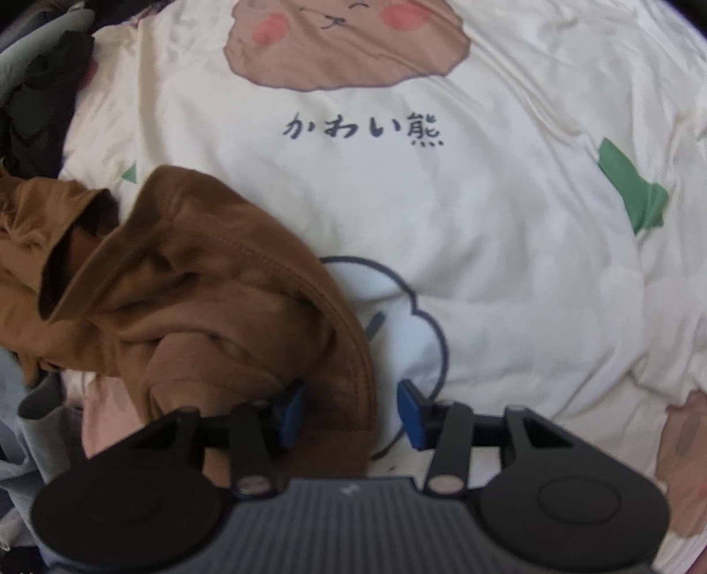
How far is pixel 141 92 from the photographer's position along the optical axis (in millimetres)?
213

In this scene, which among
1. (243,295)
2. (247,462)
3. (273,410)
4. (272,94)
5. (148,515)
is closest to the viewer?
(148,515)

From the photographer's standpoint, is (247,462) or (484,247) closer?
(247,462)

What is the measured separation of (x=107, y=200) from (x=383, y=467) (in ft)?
1.005

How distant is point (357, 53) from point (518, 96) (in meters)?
0.110

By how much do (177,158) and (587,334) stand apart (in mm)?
301

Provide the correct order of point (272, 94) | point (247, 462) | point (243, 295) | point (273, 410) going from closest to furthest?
1. point (247, 462)
2. point (273, 410)
3. point (243, 295)
4. point (272, 94)

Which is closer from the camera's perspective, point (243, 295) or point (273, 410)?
point (273, 410)

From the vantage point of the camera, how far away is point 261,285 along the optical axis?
0.497 feet

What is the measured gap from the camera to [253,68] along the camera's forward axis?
0.616 ft

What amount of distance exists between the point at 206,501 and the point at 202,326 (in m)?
0.102

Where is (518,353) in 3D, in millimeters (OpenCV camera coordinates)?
(90, 22, 160)

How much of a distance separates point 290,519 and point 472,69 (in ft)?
0.775

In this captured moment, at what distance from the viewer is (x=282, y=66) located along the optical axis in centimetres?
18.3

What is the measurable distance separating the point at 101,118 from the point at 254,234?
0.294 m

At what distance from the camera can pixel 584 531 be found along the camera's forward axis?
3.6 centimetres

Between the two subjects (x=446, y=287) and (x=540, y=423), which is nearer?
(x=540, y=423)

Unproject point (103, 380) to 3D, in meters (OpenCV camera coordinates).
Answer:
(-0.212, 0.059, 0.216)

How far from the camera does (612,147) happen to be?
0.136 m

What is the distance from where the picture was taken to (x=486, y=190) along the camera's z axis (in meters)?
0.161

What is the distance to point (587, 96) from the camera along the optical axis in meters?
0.141

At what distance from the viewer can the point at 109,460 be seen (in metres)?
0.053

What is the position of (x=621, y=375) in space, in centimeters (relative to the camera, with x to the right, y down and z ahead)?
(16.4, 3.9, 14.7)
